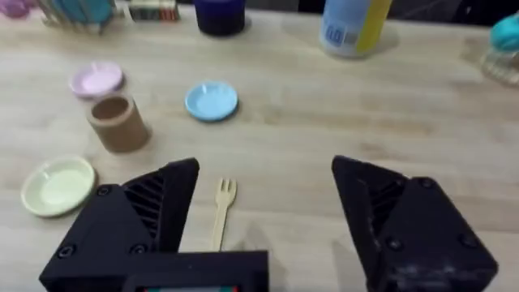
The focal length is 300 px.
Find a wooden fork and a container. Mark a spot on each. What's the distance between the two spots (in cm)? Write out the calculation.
Wooden fork: at (225, 193), depth ≈ 36.3 cm
Container: at (353, 17), depth ≈ 47.5 cm
Gap in the image plane ≈ 32.5 cm
Depth gap = 47.5 − 36.3 = 11.2 cm
Total distance = √(gap in the image plane² + depth gap²) = √(32.5² + 11.2²) = 34.4 cm
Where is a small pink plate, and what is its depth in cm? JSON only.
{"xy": [98, 80], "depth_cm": 47.8}
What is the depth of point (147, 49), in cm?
54.0
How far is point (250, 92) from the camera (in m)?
0.480
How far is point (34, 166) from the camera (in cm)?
38.5
